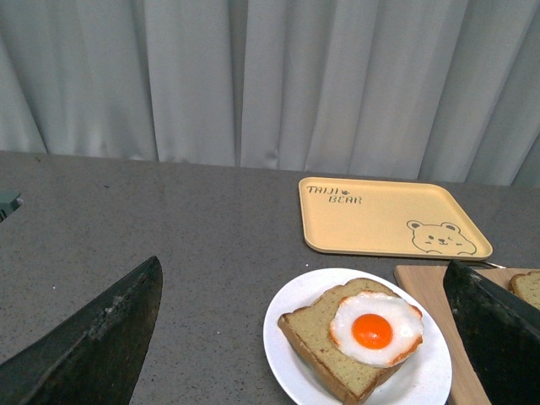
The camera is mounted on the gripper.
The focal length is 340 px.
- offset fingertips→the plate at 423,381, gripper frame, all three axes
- The plate at 423,381 is 5.7 inches right, 9.8 inches down and 4.9 inches forward.
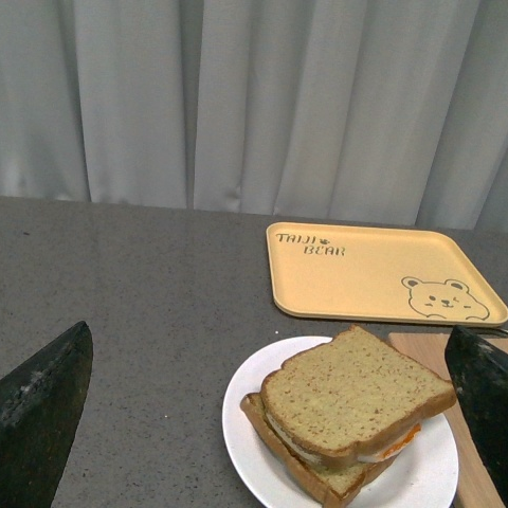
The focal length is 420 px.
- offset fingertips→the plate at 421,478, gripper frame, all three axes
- The plate at 421,478 is 5.8 inches right, 9.9 inches down and 5.0 inches forward.
